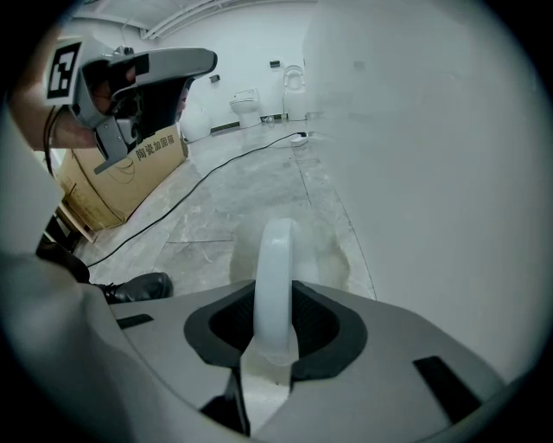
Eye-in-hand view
how far apart the floor at (216,216) and the surface at (187,127)
[cm] Tell me briefly. Best guess: 293.7 cm.
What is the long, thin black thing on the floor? A power cable.
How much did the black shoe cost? Can't tell from the photo.
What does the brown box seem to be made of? It seems to be made of cardboard.
